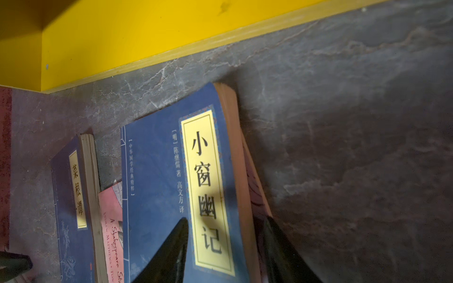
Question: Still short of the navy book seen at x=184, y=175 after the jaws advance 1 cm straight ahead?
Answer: yes

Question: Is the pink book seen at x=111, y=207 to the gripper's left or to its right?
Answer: left

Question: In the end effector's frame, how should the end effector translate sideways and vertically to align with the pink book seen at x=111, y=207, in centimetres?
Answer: 12.5 cm left, then 5.9 cm down

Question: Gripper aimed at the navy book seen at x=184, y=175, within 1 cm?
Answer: no

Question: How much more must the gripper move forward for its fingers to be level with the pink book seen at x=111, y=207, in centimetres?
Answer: 6.5 cm

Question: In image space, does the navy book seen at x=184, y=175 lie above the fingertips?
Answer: yes

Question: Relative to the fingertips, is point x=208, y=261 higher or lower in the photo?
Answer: lower

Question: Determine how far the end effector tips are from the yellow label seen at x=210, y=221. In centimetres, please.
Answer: 0.8 cm

